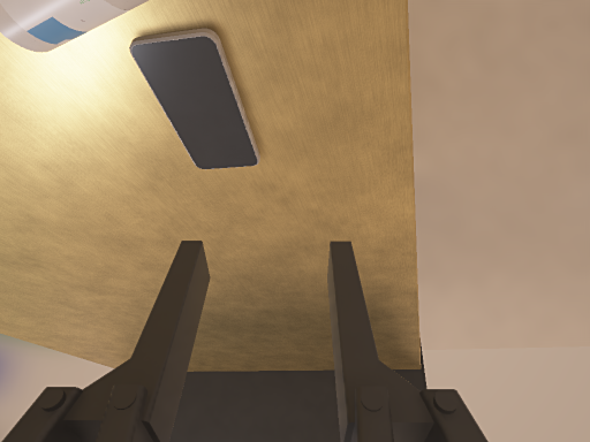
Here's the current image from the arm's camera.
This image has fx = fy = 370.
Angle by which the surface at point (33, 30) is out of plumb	75 deg
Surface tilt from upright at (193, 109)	90 deg
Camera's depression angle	32 deg
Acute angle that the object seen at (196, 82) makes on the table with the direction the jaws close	81 deg
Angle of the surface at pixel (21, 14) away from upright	84 deg
